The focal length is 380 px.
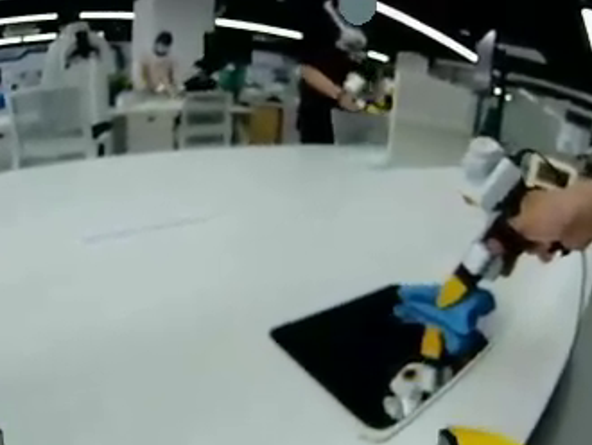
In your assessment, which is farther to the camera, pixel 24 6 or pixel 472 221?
pixel 24 6

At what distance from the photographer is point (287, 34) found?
563.1cm

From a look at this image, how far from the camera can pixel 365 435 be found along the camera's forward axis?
270 millimetres

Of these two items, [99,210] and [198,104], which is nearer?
[99,210]

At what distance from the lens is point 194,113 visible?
3.163m

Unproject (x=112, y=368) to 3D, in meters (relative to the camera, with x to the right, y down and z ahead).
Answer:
(-0.160, 0.130, 0.291)

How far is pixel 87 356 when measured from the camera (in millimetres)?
297

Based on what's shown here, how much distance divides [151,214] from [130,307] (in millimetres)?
297

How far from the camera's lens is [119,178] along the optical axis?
85.1cm

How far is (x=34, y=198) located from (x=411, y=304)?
2.462 ft

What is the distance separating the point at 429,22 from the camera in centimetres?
503.8

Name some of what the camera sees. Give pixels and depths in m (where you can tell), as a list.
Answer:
- mirror (343,347)
- large round white table (99,293): 0.397 m
- blue cleaning cloth (438,302): 0.432 m

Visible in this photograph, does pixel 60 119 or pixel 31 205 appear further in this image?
pixel 60 119

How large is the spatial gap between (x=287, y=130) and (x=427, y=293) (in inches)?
163.52

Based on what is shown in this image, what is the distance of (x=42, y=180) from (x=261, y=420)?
85.2cm

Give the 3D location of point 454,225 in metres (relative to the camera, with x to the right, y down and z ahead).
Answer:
(0.376, -0.002, 0.844)

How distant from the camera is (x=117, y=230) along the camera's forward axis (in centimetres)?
57.0

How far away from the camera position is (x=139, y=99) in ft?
10.264
